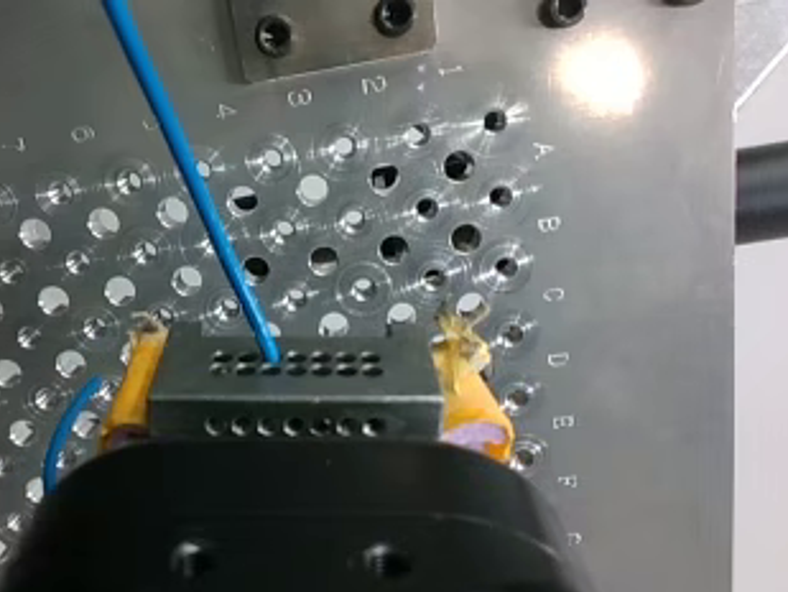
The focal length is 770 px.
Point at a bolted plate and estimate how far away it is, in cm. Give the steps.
Location: (330, 31)
Edge pixels: (230, 42), (434, 42)
Size in the image = 434 − 230 = 204 px
Actual size ≈ 5.4 cm
Distance = focal length × actual size / size in the image = 770 × 5.4 / 204 = 20.4 cm
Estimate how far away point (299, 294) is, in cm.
23.1
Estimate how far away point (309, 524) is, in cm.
7.7
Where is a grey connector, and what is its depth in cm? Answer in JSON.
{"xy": [291, 381], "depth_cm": 10.8}
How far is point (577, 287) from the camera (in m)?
0.24
